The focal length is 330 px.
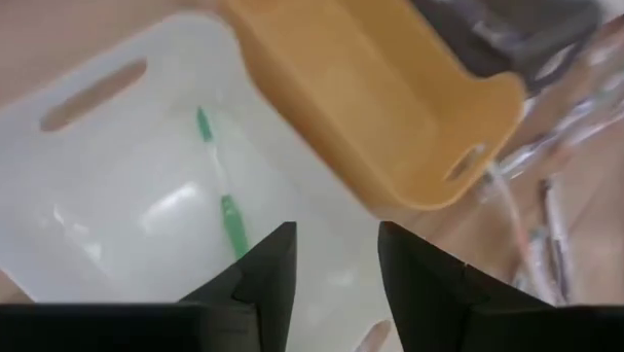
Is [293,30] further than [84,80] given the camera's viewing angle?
Yes

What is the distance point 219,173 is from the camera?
0.23 m

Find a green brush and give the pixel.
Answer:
(223, 190)

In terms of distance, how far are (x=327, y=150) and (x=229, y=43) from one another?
3.17 inches

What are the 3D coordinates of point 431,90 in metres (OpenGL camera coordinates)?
(0.102, 0.073, -0.284)

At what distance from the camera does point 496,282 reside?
0.07 meters

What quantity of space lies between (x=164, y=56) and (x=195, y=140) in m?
0.06

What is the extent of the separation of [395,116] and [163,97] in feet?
0.60

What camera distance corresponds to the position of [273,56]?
7.00 inches

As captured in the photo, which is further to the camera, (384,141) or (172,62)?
(384,141)

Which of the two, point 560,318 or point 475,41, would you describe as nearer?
point 560,318

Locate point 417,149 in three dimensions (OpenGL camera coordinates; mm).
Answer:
(91, 23, -286)

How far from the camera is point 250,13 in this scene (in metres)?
0.26

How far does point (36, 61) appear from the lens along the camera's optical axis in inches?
8.23

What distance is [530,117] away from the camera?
1.139 feet

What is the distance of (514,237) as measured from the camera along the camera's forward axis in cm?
30.3

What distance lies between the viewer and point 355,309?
0.746 feet

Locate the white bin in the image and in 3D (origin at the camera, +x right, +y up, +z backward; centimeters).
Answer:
(104,175), at (-12.5, 0.0, -20.0)

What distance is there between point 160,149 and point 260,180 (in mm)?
68
